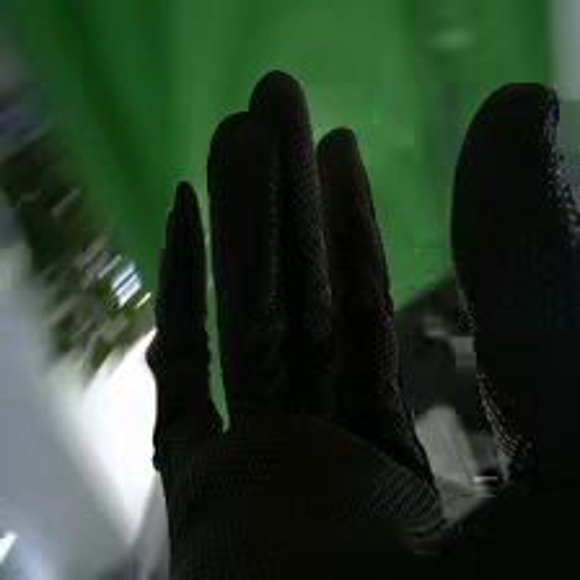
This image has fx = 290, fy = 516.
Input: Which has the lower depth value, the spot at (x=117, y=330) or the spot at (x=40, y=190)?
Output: the spot at (x=40, y=190)
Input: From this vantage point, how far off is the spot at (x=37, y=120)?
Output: about 2.29 meters
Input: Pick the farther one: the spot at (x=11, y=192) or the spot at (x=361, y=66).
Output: the spot at (x=11, y=192)
